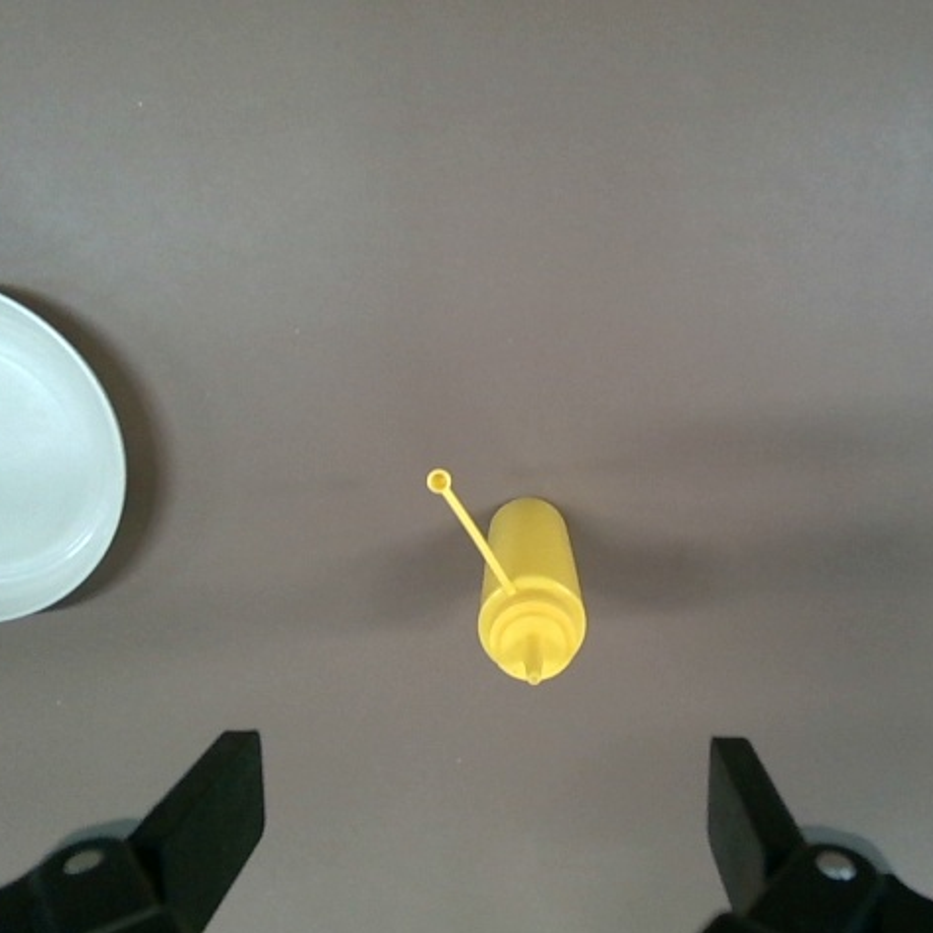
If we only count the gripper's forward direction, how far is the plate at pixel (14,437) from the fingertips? 0.285 meters
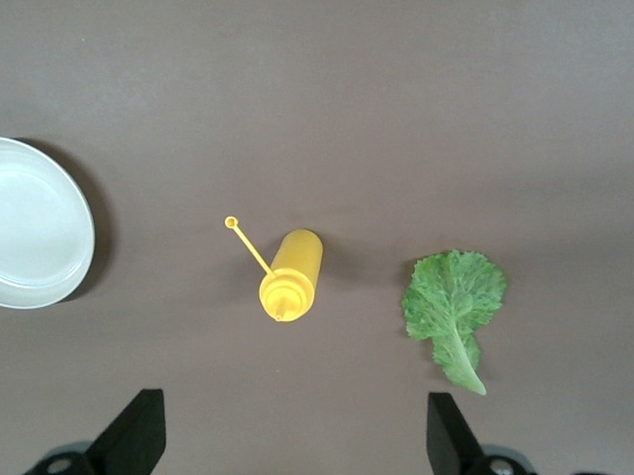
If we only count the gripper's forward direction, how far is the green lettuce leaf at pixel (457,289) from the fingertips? 0.332 meters
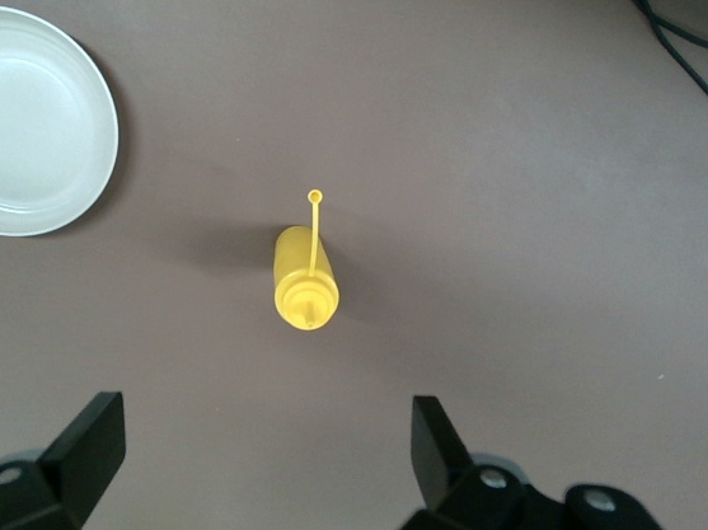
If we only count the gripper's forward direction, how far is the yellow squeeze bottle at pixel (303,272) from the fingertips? 0.205 meters
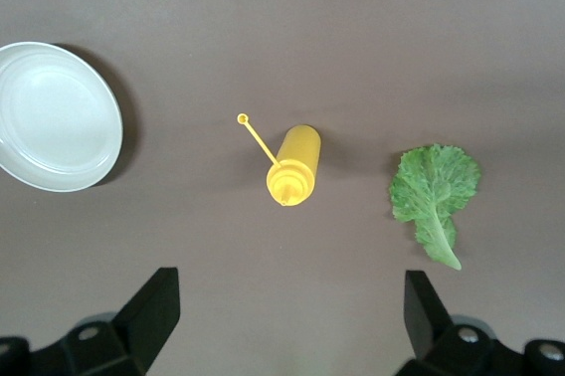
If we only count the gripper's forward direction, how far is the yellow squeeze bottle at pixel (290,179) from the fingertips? 0.199 meters
